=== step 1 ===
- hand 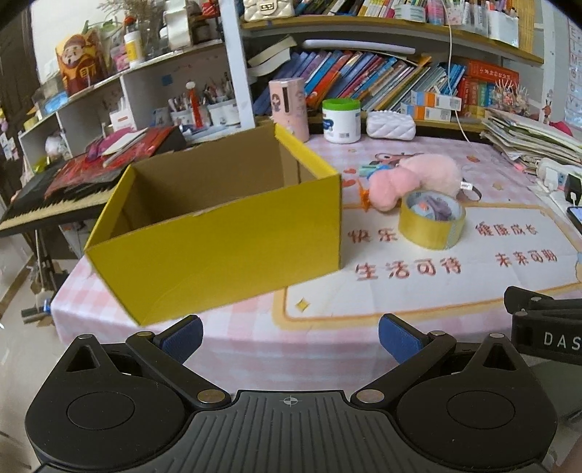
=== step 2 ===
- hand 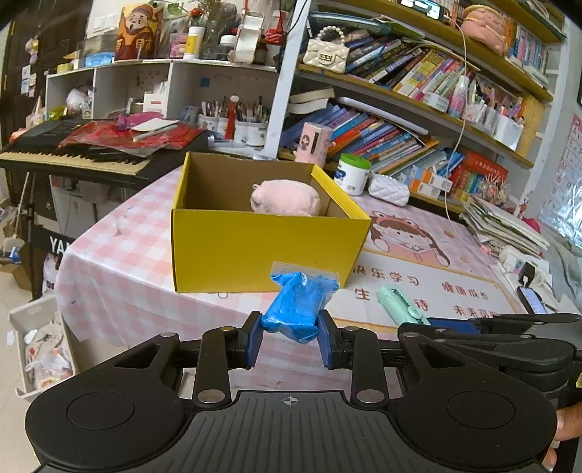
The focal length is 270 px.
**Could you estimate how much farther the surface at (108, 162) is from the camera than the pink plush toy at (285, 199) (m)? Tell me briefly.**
Something like 0.200 meters.

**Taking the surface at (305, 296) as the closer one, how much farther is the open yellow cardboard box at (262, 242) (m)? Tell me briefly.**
Roughly 0.155 meters.

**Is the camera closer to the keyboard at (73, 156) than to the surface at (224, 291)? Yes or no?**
No

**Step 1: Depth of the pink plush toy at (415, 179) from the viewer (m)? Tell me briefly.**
About 0.343 meters.

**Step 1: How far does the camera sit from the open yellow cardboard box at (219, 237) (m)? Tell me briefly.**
That's 0.224 meters.

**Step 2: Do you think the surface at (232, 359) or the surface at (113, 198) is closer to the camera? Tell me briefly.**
The surface at (232, 359) is closer to the camera.

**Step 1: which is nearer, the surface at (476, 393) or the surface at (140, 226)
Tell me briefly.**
It looks like the surface at (476, 393) is nearer.

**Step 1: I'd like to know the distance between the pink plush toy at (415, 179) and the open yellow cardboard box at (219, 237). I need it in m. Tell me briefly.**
Approximately 0.277 meters.

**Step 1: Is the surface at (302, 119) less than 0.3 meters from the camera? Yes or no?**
No

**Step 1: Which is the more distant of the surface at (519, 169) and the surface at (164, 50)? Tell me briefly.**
Looks like the surface at (164, 50).

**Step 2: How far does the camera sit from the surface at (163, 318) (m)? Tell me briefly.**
Somewhere near 0.347 meters.

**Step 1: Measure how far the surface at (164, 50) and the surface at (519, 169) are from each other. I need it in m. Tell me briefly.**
My estimate is 1.077 meters.

